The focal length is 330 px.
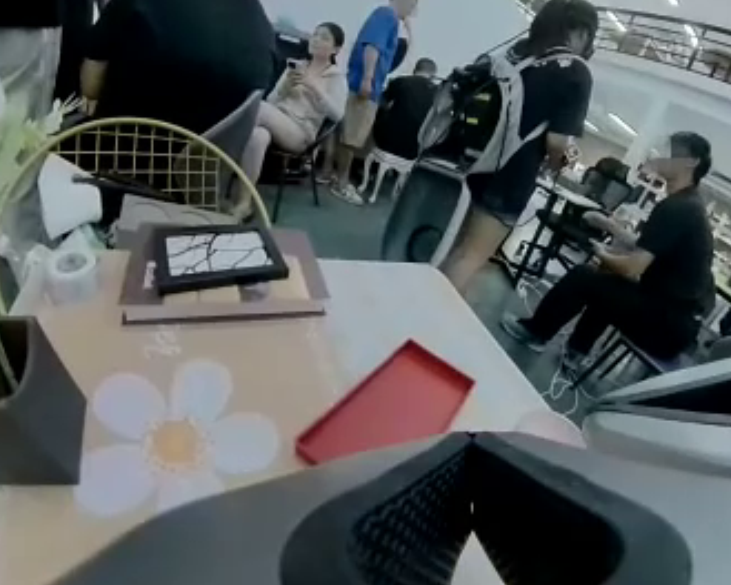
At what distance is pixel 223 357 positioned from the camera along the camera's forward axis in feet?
1.176

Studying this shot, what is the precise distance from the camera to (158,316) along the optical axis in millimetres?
362

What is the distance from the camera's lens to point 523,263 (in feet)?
6.942

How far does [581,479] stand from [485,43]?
13.113ft

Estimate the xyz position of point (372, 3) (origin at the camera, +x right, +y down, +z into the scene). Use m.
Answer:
(-0.092, -2.308, 2.217)

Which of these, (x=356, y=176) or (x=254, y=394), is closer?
(x=254, y=394)

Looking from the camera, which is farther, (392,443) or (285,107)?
(285,107)

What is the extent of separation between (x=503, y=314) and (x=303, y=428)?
1.653m

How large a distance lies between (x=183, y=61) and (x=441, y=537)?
2.906 ft

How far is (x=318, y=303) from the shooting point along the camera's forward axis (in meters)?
0.431

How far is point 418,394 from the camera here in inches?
14.43

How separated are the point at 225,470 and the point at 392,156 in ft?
8.457

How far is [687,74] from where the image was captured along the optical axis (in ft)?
7.732

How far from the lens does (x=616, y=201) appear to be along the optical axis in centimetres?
227.9

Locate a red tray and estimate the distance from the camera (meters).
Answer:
(394, 401), 0.354 meters

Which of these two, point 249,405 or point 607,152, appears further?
point 607,152

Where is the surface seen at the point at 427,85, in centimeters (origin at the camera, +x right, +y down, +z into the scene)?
(40.6, -160.1, 229.9)

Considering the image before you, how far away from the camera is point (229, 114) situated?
0.756m
